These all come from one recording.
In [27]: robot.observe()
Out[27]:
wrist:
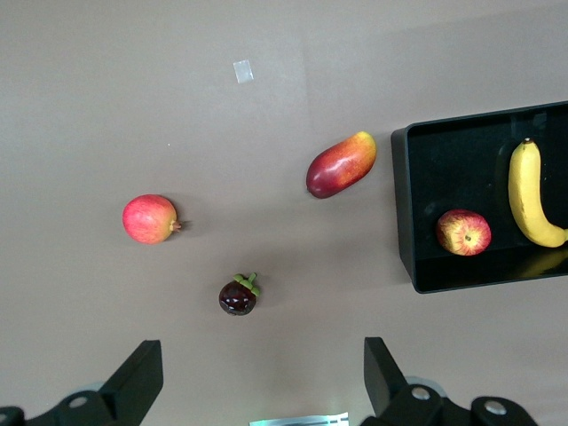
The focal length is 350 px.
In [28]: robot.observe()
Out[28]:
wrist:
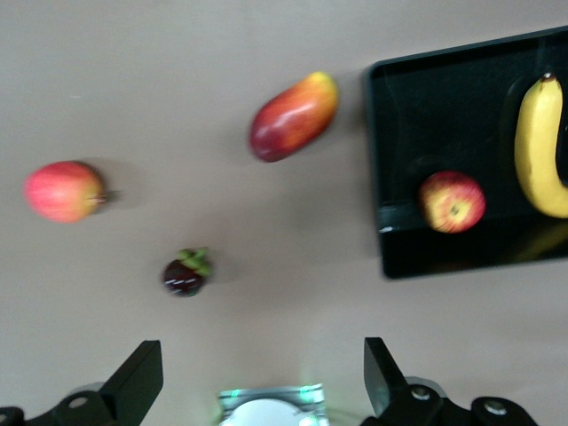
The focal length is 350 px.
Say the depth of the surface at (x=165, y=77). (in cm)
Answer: It's 40.8 cm away.
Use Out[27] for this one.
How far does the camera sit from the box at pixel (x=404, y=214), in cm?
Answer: It's roughly 50.2 cm from the lens.
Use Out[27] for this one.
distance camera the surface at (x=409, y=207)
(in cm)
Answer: Somewhere near 46.9 cm.
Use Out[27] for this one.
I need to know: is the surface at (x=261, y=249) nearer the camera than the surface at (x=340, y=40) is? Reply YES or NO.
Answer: NO
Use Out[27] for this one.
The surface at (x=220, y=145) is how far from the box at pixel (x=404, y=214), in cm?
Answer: About 29.9 cm, straight-line.
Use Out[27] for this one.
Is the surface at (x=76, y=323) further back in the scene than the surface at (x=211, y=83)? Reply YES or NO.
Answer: YES
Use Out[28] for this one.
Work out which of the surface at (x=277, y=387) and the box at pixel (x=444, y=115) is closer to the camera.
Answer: The nearer one is the box at pixel (x=444, y=115).
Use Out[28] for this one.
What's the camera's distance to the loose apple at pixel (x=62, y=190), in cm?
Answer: Approximately 41.0 cm.
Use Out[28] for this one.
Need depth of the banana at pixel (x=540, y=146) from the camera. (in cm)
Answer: Approximately 39.3 cm.
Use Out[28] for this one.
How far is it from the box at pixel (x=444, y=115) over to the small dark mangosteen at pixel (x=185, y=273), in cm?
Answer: That's roughly 39.5 cm.
